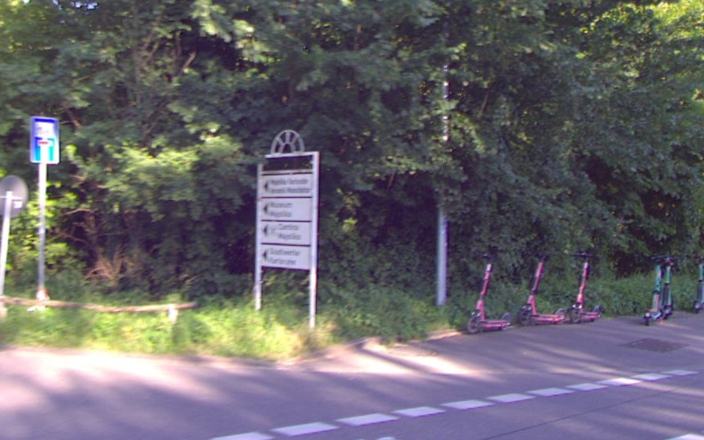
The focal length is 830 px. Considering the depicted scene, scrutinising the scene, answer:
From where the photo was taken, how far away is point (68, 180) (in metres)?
13.9

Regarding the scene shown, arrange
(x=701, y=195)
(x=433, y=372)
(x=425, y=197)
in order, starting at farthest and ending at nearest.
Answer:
1. (x=701, y=195)
2. (x=425, y=197)
3. (x=433, y=372)

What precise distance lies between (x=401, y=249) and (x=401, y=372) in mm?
5367

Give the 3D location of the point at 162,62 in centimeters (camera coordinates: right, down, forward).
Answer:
(-341, -277, 1466)

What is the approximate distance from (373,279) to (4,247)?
6.21 metres

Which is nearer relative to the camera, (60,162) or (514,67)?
(60,162)

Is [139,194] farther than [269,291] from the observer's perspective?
No

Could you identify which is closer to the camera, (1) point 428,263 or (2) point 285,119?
(2) point 285,119

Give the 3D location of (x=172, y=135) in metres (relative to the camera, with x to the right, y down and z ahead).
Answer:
(-2.69, -1.24, 12.24)

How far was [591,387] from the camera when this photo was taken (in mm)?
9268

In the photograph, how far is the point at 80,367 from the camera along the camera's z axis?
353 inches

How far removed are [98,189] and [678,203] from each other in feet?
50.0

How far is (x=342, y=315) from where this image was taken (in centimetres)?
1191

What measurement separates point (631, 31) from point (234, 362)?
913 centimetres

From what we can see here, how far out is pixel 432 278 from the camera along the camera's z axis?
47.8ft

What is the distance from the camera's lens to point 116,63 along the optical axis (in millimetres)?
13978

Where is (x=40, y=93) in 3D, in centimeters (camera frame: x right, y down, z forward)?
(-538, -212, 1371)

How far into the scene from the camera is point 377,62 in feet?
32.4

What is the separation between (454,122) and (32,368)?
28.8 feet

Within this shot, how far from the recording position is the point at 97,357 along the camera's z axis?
9.74m

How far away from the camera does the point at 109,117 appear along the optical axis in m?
13.0

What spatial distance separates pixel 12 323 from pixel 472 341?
21.2 feet

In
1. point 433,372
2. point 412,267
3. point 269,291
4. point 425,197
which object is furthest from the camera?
point 425,197
